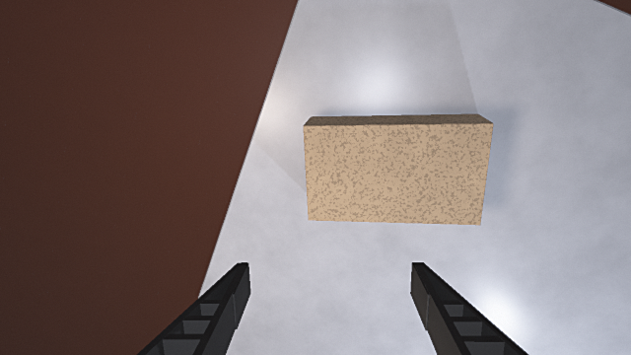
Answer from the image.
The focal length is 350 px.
### What depth would a depth sensor at the camera report for the box located at (397, 168)?
about 1.3 ft

### For my depth test, please say which of the spot at pixel (393, 293) and the spot at pixel (315, 78) is the farther object.
the spot at pixel (393, 293)

### I'm checking: the spot at pixel (68, 164) further than 3.1 ft from the camera?
yes

### How distant is the box located at (397, 168) from the spot at pixel (315, 78)?
about 0.5 ft

### depth of the spot at pixel (126, 287)
about 5.2 ft

### Can you tell how far the spot at pixel (43, 155) is from the camera?
about 4.6 ft

### How far from the spot at pixel (43, 155) is the spot at pixel (393, 293)?
about 5.0 ft

### Estimate the camera's range to the spot at pixel (16, 275).
about 5.4 ft

